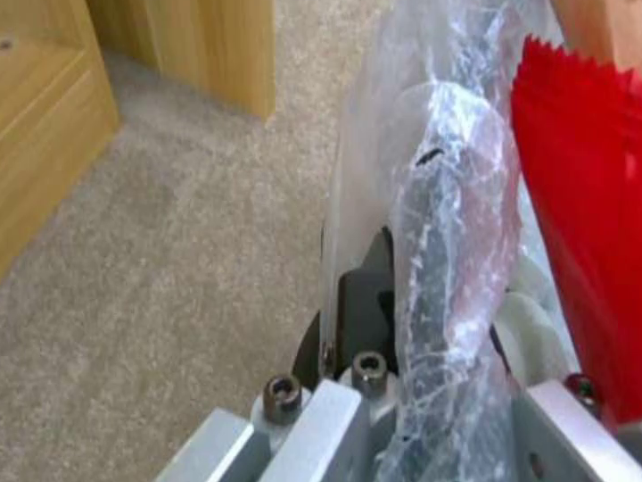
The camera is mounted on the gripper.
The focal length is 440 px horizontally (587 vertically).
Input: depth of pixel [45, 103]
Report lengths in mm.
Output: 467 mm
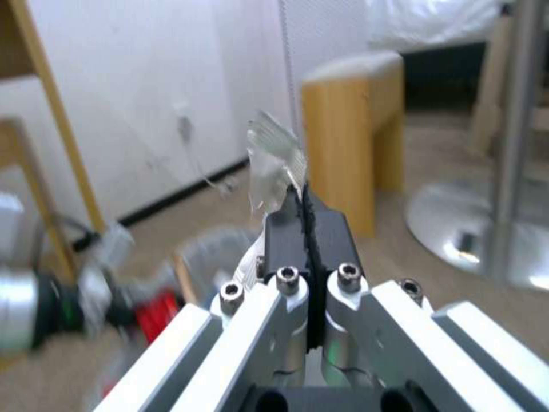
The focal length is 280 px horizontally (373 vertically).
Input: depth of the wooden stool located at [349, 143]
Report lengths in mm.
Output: 870 mm
